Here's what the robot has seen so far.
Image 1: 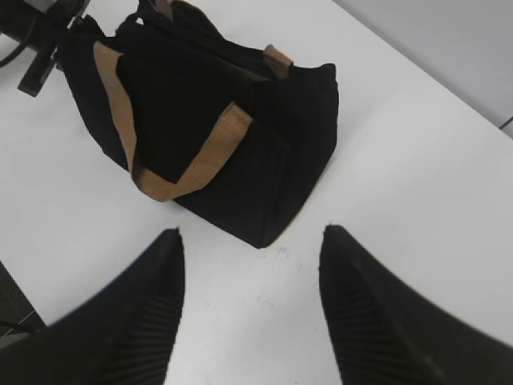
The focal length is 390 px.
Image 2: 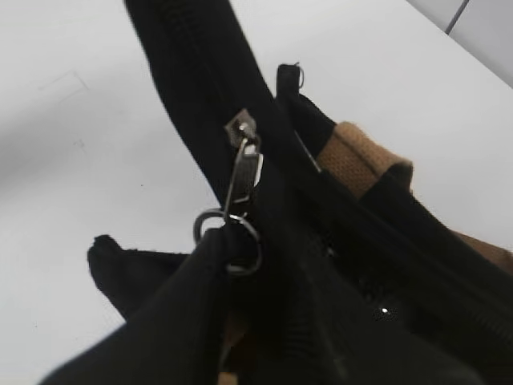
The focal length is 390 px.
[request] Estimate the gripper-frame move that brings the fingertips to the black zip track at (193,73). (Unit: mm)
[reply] 14 millimeters to the left, 58 millimeters up and 7 millimeters back
